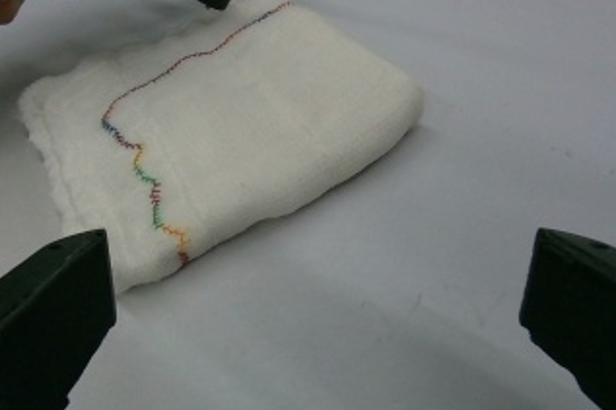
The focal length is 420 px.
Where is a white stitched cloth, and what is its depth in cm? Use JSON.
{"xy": [193, 150], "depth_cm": 16.8}
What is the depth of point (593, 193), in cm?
14.1
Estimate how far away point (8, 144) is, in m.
0.216
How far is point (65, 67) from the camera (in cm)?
24.8
